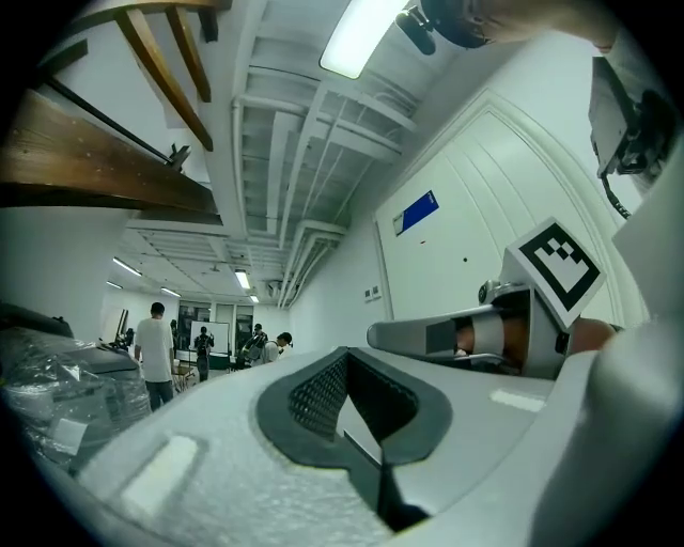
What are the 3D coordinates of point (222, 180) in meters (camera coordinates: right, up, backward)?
(-0.954, 0.704, -0.998)

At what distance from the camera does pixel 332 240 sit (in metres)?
1.86

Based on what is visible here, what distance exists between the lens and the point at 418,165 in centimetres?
76.1

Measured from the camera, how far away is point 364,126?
34.16 inches

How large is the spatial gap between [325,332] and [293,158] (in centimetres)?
194.1

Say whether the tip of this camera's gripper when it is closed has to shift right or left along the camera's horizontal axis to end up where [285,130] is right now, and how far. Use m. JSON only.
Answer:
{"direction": "left", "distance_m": 0.352}

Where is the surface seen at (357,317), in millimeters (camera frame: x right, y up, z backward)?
(117, -417, -1334)

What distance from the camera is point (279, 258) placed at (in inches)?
113.93

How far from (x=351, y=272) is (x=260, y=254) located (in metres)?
1.98

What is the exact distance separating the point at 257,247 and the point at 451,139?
2.12 m

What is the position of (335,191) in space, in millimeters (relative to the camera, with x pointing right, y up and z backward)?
(-89, 790, -1548)

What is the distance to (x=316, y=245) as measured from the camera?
2.19 meters

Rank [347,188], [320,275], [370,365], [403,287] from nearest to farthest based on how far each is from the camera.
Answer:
[370,365], [403,287], [347,188], [320,275]

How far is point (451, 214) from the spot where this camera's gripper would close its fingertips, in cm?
72.4

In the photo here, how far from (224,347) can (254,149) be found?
516.1 centimetres

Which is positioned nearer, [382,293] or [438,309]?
[438,309]

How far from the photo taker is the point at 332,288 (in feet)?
6.22

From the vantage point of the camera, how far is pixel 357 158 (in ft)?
3.93

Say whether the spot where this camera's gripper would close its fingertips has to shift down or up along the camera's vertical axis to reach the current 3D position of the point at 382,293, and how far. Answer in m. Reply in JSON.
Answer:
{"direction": "down", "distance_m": 0.110}

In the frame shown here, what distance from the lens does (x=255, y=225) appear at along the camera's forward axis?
1.80 metres

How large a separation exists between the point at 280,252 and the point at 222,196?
1573 mm

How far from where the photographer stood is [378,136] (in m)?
0.83

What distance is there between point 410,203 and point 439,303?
0.54 meters

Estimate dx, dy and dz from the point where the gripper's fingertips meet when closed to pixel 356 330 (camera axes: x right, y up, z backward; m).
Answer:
(0.101, -0.477, -1.217)

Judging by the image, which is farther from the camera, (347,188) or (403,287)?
(347,188)

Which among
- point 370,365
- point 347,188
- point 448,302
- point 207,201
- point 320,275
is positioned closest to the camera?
point 370,365
